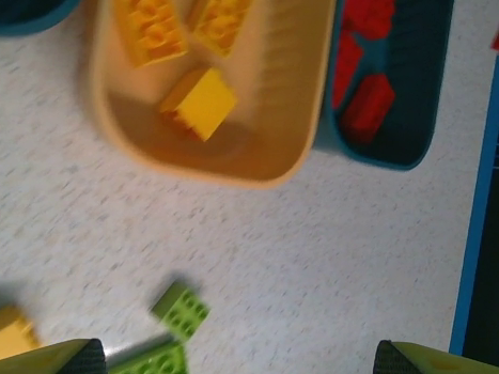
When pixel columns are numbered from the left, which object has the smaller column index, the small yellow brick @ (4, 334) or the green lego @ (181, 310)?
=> the small yellow brick
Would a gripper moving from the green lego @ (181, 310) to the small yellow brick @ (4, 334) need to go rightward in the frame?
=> no
